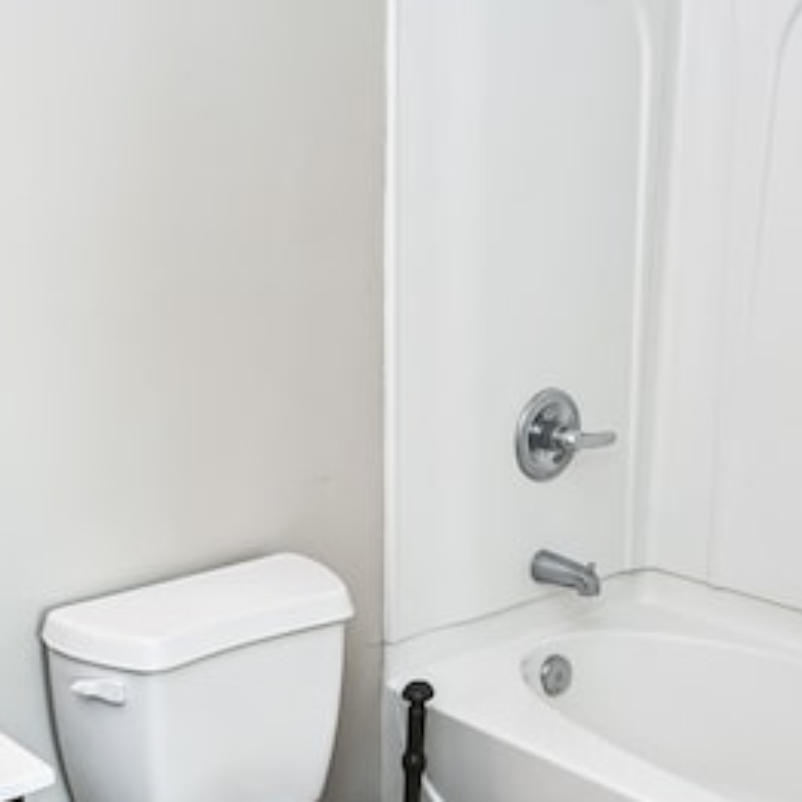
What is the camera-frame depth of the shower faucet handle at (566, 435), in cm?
262.9
